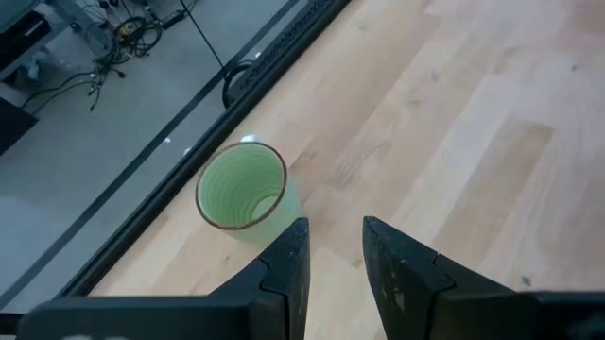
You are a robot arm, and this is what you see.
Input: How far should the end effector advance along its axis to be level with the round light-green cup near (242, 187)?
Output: around 20.8cm
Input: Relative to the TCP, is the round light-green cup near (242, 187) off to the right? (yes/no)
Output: no
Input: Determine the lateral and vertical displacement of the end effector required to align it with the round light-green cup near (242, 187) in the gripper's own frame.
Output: left 7.8cm, then down 7.1cm
